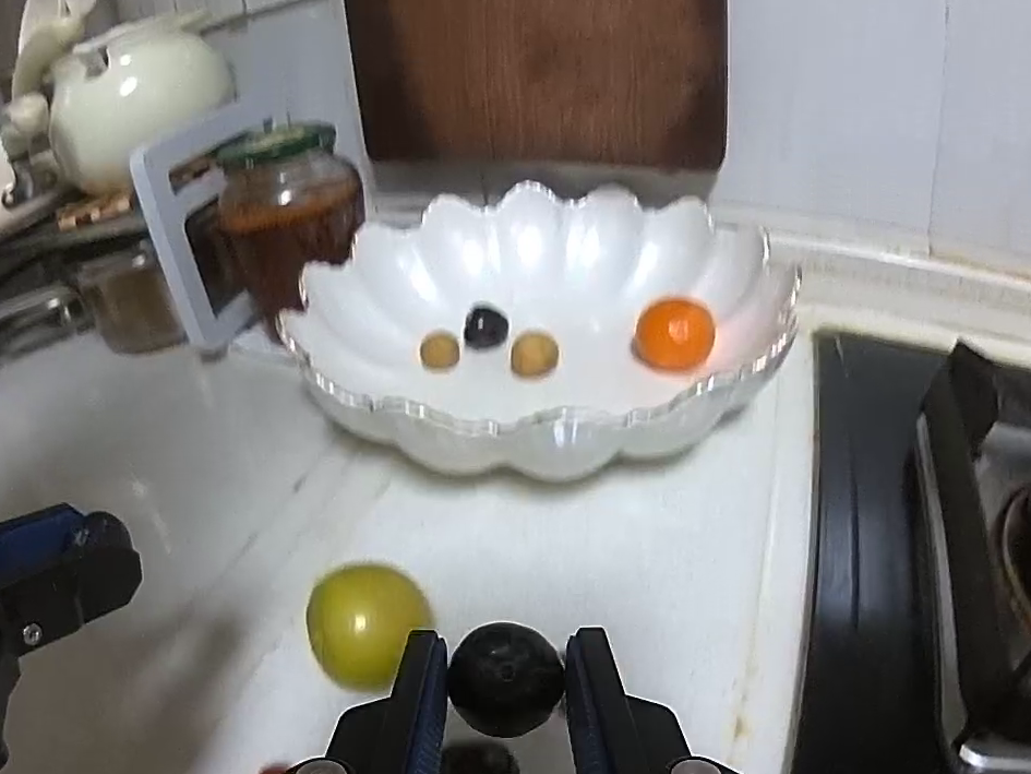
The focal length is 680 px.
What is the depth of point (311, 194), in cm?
39.5
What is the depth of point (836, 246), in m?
0.415
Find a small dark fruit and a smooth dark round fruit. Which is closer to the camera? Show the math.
Small dark fruit: pixel (486, 329), depth ≈ 39.9 cm
Smooth dark round fruit: pixel (504, 679), depth ≈ 12.2 cm
Comparison: 12.2 < 39.9
Closer: smooth dark round fruit
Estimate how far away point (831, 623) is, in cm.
24.1
